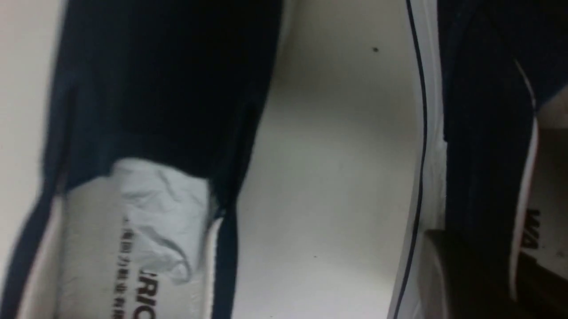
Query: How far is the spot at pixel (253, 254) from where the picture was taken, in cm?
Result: 20.3 centimetres
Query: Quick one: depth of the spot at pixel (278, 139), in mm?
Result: 206 millimetres
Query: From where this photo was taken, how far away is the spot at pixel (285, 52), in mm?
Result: 207 millimetres
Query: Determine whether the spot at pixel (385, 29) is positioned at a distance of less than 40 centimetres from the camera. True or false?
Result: true
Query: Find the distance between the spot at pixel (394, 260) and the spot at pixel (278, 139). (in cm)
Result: 8.9 centimetres
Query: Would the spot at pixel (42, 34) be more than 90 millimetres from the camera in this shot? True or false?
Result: true
